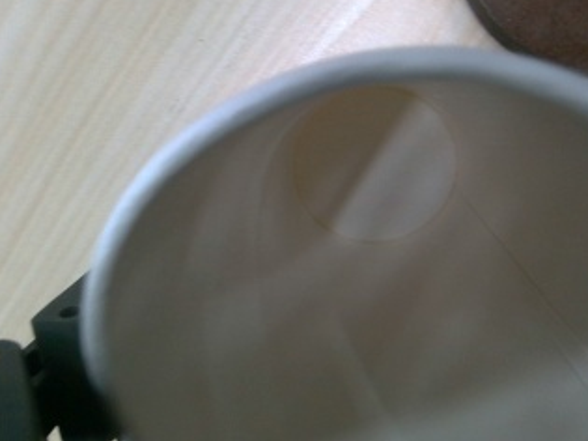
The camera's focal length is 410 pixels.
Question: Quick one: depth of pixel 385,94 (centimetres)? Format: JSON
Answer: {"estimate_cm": 14.2}

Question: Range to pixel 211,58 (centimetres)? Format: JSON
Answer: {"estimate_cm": 16.0}

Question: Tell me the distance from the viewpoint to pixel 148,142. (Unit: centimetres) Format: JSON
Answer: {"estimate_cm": 17.3}

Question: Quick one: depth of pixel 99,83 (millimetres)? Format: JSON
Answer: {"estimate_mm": 170}

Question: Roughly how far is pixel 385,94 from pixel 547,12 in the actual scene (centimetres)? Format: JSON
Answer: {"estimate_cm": 5.8}

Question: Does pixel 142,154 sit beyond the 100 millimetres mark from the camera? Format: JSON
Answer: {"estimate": true}

